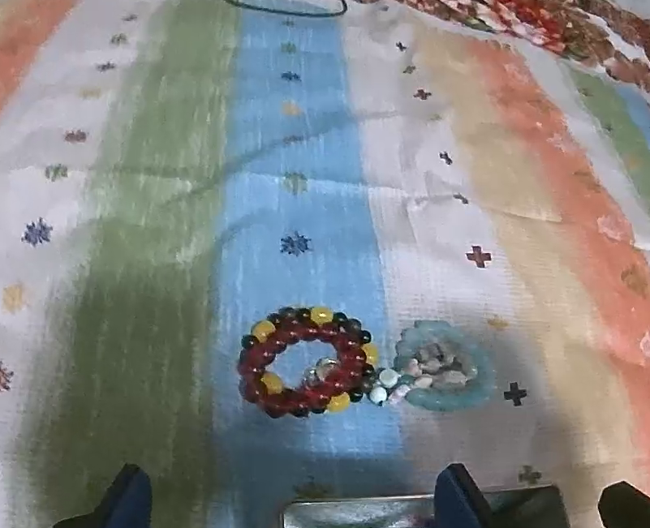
The distance between the camera and point <512, 491> comes out to 0.207 metres.
Seen from the camera, point <178, 219> lies at a depth of 0.344 metres.
As the crow flies, point <390, 77> to point <178, 219> is 0.314 metres.
The distance from the camera to point <164, 141> is 0.394 metres.
The z-distance from the camera to point <550, 298> is 0.375 metres.
